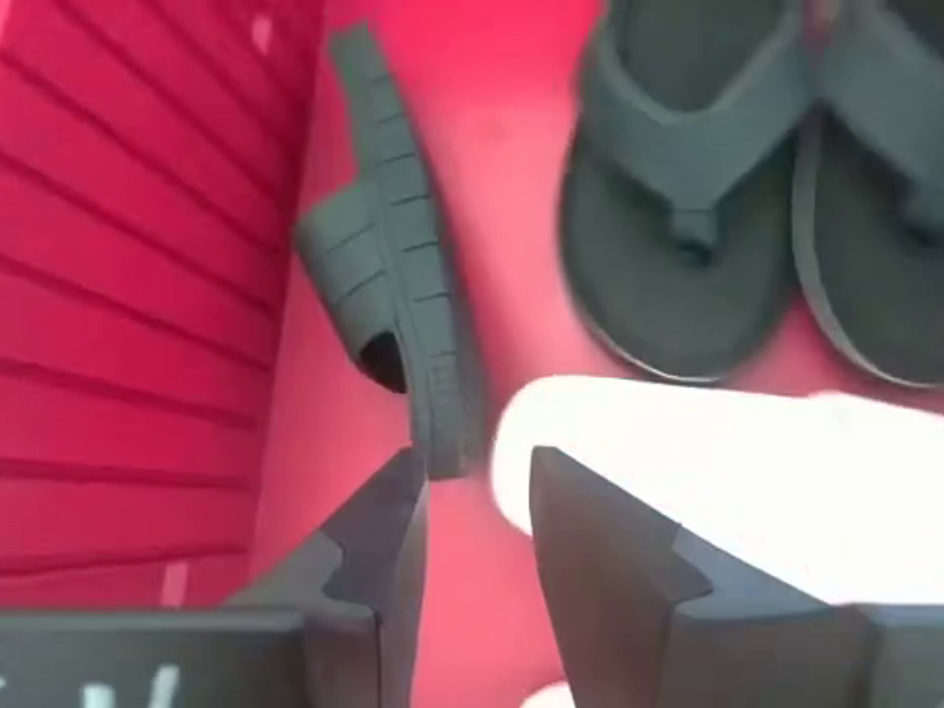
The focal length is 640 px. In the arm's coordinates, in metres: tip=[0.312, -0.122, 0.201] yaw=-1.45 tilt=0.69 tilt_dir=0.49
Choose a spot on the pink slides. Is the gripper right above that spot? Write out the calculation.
Pink slides: at (746, 472)
Where the gripper would land: (574, 516)
Error right in the image ≈ 0.072 m
Error up in the image ≈ 0.015 m
Image right, in the arm's axes = (cos(yaw), sin(yaw)) = (cos(-1.45), sin(-1.45)) = (0.121, -0.993)
Image up, in the arm's axes = (-sin(yaw), cos(yaw)) = (0.993, 0.121)
Move = error right × image right + error up × image up = 0.072 × (0.121, -0.993) + 0.015 × (0.993, 0.121) = (0.024, -0.070) m
New position = tip + move = (0.312, -0.122) + (0.024, -0.070) = (0.336, -0.192) m
Distance to move = √(0.024² + (-0.070)²) = 0.074 m
Lined up (within 0.02 m)? 0.074 ≥ 0.02, so no
